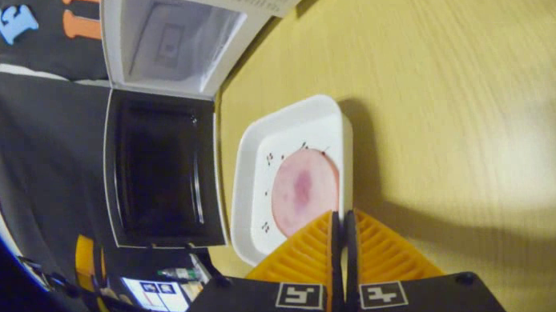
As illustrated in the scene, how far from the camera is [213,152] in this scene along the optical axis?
1.659 ft

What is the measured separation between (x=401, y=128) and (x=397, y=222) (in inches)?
2.72

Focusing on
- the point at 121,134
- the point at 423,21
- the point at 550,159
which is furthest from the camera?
the point at 121,134

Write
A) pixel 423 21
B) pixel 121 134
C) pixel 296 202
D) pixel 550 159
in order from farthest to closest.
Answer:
pixel 121 134 > pixel 296 202 > pixel 423 21 > pixel 550 159

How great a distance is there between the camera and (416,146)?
0.137m

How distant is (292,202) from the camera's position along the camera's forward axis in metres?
0.192

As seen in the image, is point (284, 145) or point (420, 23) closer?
point (420, 23)

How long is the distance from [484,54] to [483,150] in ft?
0.195

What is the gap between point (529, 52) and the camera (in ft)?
0.226

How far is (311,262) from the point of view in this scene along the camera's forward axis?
9.7 centimetres

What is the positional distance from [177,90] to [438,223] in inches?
20.89

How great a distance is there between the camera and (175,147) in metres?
0.489

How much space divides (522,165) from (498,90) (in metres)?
0.045

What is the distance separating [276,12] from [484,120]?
0.790 ft

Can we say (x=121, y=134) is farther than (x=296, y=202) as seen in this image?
Yes

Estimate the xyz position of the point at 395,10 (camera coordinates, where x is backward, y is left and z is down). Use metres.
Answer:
(-0.141, -0.080, -0.117)

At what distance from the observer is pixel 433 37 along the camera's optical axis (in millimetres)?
119

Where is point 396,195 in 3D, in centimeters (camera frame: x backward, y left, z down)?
(-15.0, -7.3, 3.1)

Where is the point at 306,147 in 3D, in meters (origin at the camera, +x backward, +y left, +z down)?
(-0.193, -0.021, -0.007)

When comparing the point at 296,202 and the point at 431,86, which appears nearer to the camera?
the point at 431,86

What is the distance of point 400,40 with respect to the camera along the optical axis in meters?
0.142

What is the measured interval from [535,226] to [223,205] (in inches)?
17.95

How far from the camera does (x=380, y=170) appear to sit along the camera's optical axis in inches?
6.34
